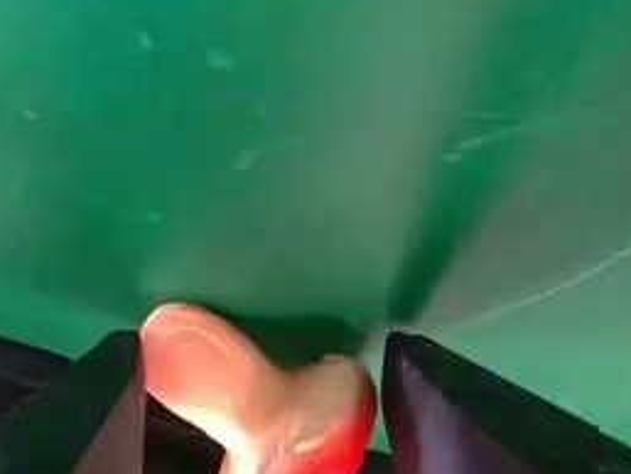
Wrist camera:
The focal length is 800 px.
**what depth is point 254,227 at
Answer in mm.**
Its depth is about 100mm.

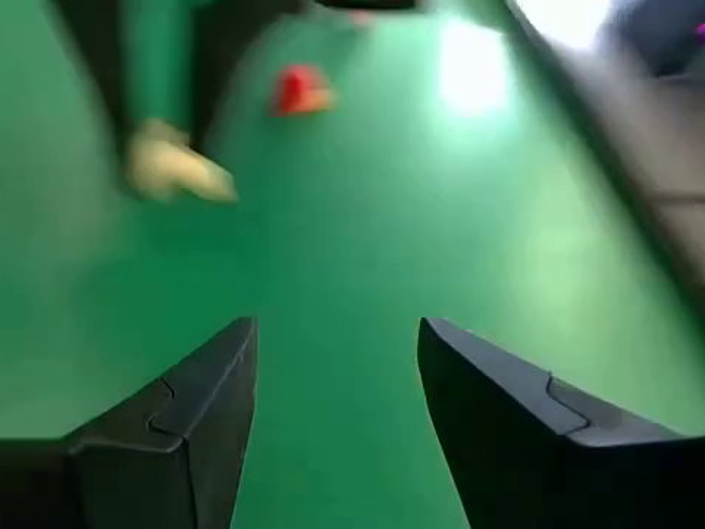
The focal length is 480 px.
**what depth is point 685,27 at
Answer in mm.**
Its depth is about 2520mm.

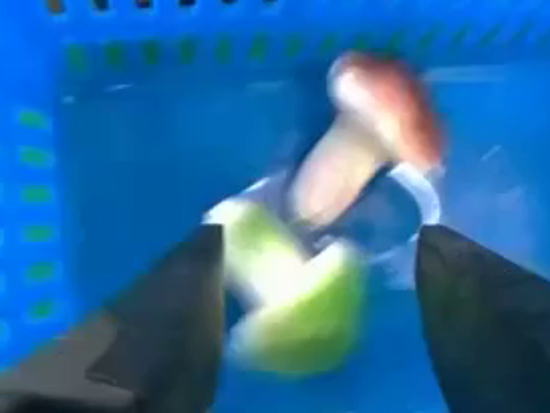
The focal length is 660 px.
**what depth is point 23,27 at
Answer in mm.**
Its depth is about 104mm.

